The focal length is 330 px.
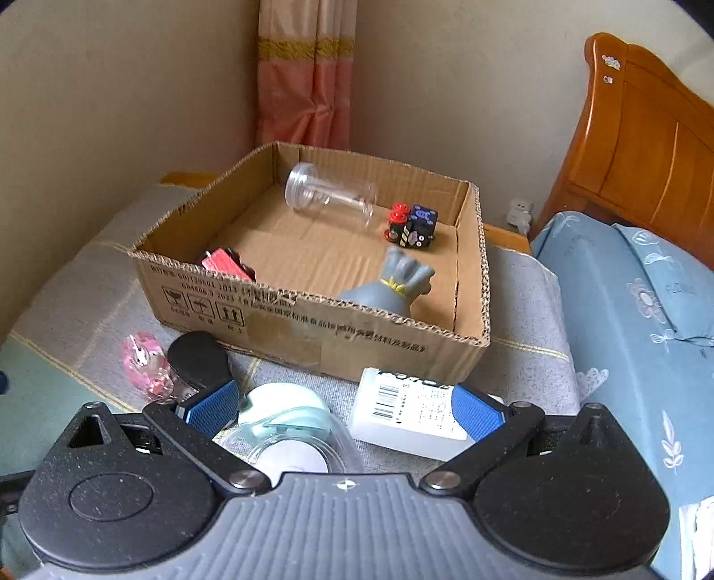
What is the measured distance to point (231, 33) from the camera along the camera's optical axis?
1.671 ft

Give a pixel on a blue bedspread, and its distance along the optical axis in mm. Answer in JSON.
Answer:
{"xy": [624, 335], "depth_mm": 465}

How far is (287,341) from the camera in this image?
218 mm

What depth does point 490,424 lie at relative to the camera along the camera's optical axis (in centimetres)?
9.7

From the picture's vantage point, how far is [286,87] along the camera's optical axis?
0.65 metres

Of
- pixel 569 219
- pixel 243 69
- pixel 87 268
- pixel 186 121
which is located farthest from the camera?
pixel 569 219

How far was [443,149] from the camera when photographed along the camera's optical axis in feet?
3.18

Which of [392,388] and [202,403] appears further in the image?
[392,388]

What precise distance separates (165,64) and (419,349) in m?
0.59

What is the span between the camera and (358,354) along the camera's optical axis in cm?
20.7

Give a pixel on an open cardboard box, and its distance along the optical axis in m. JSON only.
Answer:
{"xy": [313, 330], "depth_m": 0.203}

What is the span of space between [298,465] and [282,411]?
0.04 metres

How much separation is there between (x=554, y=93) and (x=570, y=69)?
10.6 cm

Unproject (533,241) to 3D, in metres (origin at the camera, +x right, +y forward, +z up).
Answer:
(0.586, 0.902, 0.202)

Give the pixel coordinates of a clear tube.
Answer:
[330, 199]

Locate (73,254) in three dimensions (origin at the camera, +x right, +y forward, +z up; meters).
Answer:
(-0.390, 0.354, 0.074)

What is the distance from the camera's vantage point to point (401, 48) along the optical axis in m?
0.77

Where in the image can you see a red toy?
(226, 266)

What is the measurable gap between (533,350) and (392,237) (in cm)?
18.0

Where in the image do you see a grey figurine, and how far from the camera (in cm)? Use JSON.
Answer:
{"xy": [393, 290], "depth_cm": 22.7}

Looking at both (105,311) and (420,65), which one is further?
(420,65)

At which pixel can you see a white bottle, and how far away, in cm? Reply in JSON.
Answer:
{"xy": [411, 417], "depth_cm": 16.3}

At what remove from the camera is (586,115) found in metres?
0.63
